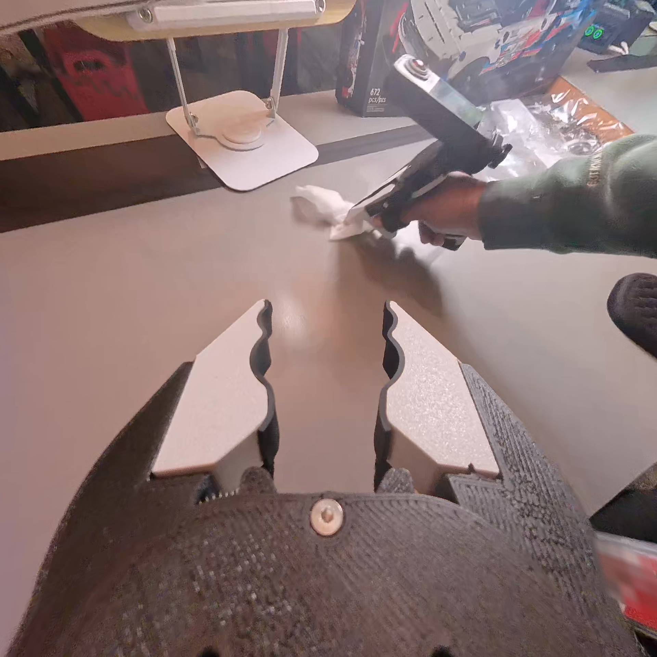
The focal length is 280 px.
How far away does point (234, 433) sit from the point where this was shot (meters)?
Approximately 0.069 meters

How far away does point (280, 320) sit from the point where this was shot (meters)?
Approximately 0.328 meters

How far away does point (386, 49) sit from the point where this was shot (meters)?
Approximately 0.434 meters

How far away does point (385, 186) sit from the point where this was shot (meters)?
Approximately 0.345 meters

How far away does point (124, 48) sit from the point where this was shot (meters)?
Approximately 1.330 meters

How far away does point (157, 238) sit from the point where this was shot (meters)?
Approximately 0.355 meters

